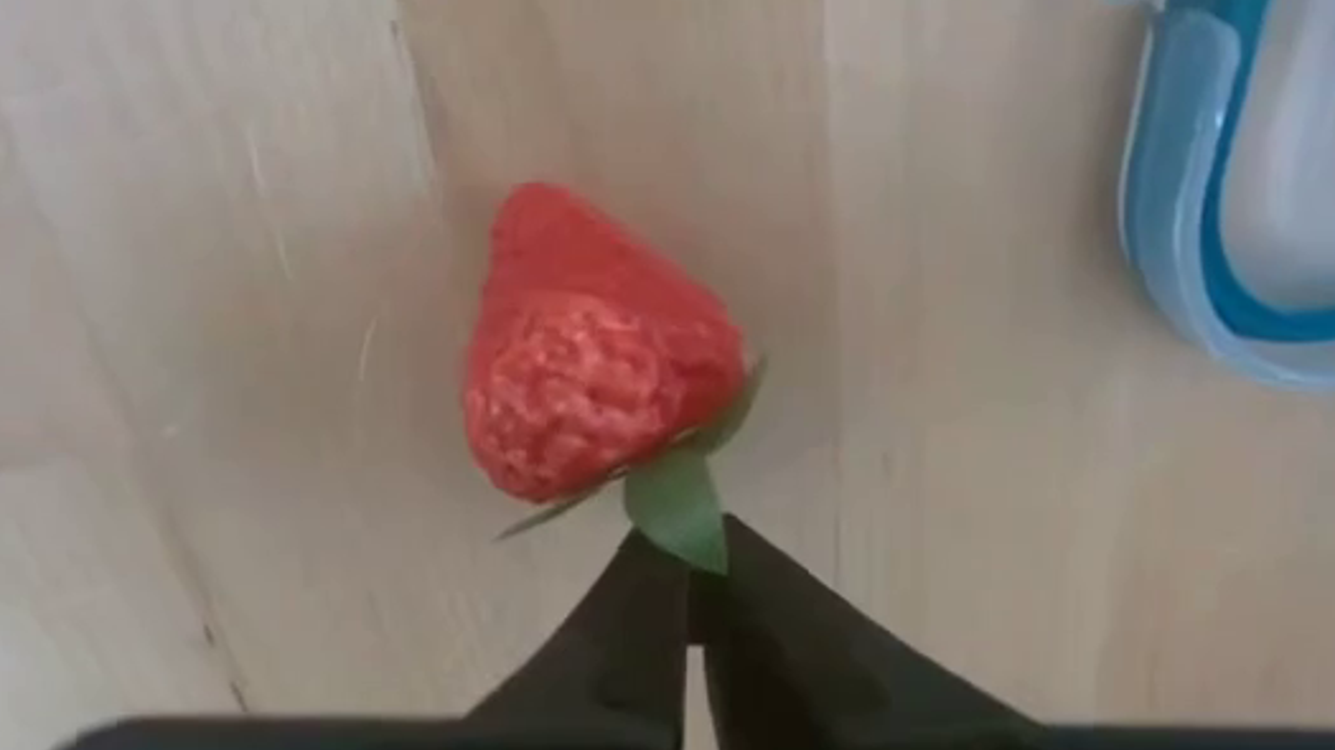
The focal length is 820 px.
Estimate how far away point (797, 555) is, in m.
0.12
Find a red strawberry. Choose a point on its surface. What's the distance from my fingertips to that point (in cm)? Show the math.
Where the fingertips would meet: at (682, 568), depth ≈ 10.9 cm
Red strawberry: at (609, 369), depth ≈ 7.7 cm
Ahead = object depth − fingertip depth = 7.7 − 10.9 = -3.2 cm
Right of the fingertips ≈ -1.0 cm
Down from the fingertips ≈ -2.4 cm
Straight-line distance = √(ahead² + right² + down²) = √((-3.2)² + (-1.0)² + (-2.4)²) = 4.1 cm
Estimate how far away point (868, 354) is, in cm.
10.9
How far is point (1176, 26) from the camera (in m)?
0.09
